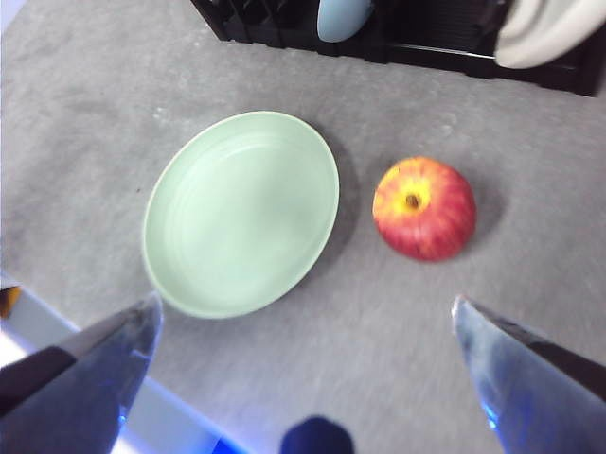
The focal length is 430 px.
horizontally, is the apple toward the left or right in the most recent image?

right

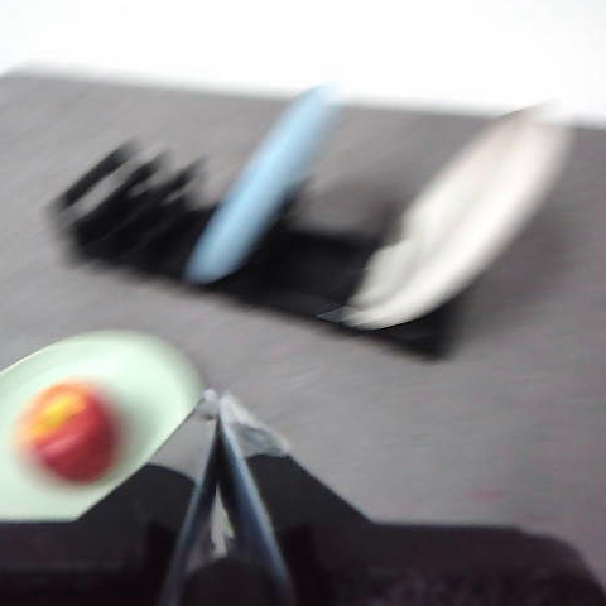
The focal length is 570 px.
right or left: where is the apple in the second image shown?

left

